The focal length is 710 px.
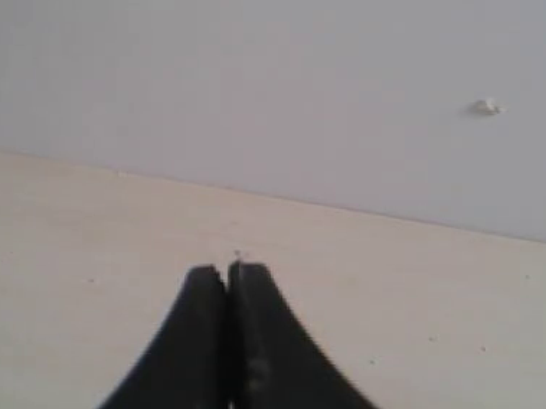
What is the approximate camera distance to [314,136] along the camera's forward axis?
68.0 cm

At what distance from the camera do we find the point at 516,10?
1.958 ft

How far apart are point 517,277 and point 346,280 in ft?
0.52

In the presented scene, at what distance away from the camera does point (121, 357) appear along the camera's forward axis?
47.4 centimetres

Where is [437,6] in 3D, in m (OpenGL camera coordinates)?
(0.139, 0.168, -0.601)

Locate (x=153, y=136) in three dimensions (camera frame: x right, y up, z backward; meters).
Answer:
(-0.119, 0.068, -0.698)

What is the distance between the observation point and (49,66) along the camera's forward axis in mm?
669

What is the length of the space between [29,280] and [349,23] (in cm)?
34.1

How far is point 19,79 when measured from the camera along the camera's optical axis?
67.9cm

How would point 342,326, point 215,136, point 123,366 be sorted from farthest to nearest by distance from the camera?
point 215,136
point 342,326
point 123,366

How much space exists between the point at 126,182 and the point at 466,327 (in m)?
0.35

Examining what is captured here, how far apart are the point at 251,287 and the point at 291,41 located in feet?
1.79

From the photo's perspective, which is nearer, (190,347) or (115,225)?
(190,347)

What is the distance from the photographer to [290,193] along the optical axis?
0.72 meters

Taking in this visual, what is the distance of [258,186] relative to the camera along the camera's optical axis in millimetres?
717

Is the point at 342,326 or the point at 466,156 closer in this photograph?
the point at 342,326

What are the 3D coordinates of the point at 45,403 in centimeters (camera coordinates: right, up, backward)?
(-13.5, -11.7, -42.8)

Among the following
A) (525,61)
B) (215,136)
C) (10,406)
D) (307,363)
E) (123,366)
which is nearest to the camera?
(307,363)

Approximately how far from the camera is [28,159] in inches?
28.68

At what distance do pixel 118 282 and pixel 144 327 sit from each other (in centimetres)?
5.8

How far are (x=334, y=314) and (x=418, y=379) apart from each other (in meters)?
0.08

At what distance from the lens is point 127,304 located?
1.728 ft
